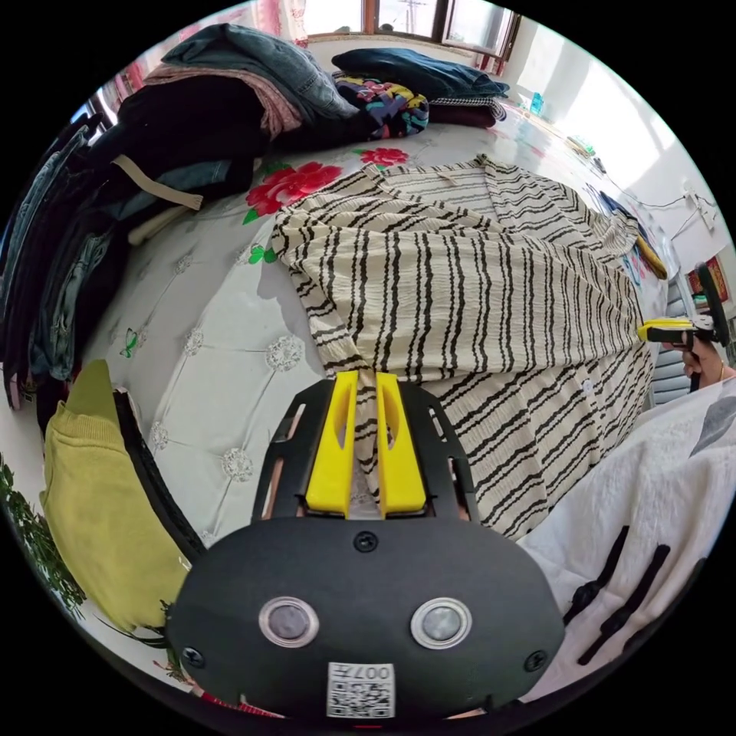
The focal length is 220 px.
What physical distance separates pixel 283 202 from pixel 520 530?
19.84 inches

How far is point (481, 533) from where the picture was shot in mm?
45

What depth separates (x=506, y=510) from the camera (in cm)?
16.1

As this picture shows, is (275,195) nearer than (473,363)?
No

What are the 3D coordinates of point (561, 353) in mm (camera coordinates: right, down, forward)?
(213, -23, 183)

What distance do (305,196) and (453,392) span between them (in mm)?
300

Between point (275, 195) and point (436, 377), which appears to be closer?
point (436, 377)

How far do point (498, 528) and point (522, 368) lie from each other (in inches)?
6.36

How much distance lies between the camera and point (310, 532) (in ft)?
0.153

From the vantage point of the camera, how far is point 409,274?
19.4 centimetres

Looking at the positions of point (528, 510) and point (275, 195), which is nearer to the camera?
point (528, 510)

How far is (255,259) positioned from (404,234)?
6.89 inches

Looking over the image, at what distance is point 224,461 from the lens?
7.04 inches

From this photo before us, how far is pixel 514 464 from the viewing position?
0.568 ft

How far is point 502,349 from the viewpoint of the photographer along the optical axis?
0.607 feet

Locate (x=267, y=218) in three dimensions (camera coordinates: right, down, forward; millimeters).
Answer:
(-140, -211, 230)

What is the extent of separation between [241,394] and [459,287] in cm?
23.7

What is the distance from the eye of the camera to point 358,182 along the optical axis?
223 millimetres

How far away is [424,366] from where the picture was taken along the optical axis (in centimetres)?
18.4

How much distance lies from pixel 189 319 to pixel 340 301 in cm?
19.4

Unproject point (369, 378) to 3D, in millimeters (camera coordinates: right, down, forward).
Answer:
(0, 4, 185)
